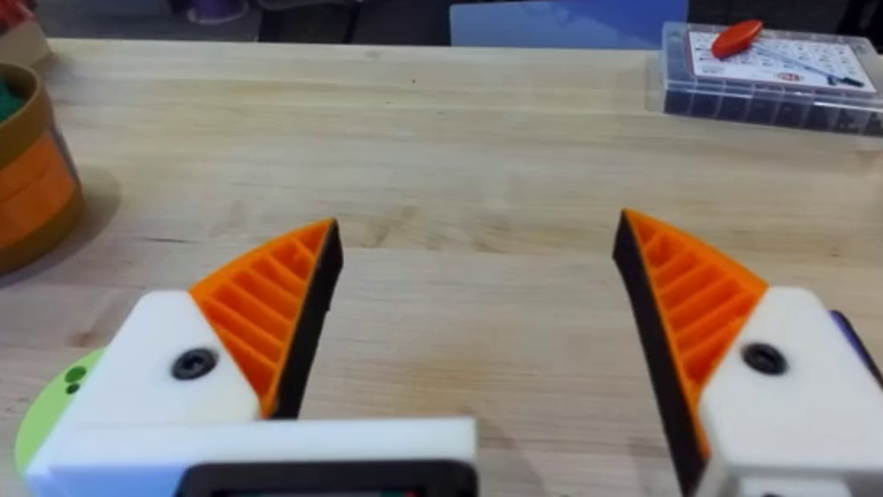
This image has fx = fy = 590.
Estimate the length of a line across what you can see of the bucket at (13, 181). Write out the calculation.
Physical span ≈ 14.1 cm
Edges: (15, 65), (15, 268)
Apparent span = 268 - 65 = 203 px
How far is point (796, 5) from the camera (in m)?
2.836
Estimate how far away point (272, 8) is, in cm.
142.7
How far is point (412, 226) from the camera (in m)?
0.421
